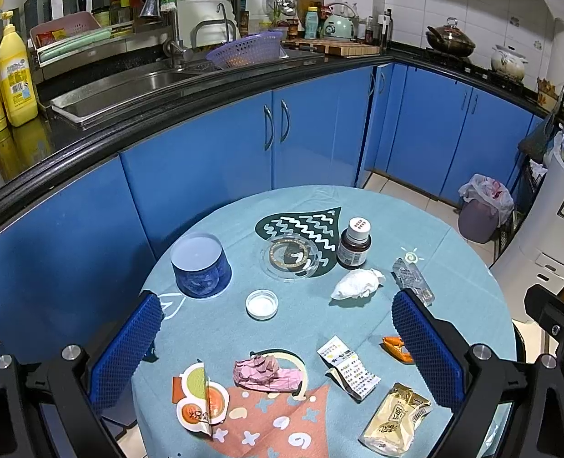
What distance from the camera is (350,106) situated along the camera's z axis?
39.07 inches

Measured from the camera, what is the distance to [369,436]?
210mm

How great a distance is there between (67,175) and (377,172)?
1.743 metres

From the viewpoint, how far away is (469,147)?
1.252m

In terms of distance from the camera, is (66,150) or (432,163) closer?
(66,150)

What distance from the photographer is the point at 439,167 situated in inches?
56.71

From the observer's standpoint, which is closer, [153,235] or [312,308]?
[312,308]

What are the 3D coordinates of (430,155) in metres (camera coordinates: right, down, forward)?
(0.876, -0.424, 1.439)

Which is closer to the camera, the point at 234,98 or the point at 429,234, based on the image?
the point at 429,234

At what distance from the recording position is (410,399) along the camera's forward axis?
22.7 cm

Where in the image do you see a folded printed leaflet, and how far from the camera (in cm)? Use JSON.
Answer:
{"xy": [348, 369], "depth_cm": 27.1}

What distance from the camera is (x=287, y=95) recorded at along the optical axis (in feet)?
2.076

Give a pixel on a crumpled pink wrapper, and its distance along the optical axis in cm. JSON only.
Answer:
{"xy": [266, 373], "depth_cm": 26.6}

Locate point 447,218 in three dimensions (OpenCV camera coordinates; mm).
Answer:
(978, -52, 1448)

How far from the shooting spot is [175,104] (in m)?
0.400

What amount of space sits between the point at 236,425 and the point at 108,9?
3.475 feet

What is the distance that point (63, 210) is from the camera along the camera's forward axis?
11.84 inches

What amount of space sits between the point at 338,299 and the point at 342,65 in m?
0.769

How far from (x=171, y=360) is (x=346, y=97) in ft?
3.206

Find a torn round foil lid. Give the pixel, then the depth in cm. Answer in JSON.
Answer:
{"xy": [200, 400], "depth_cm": 22.3}
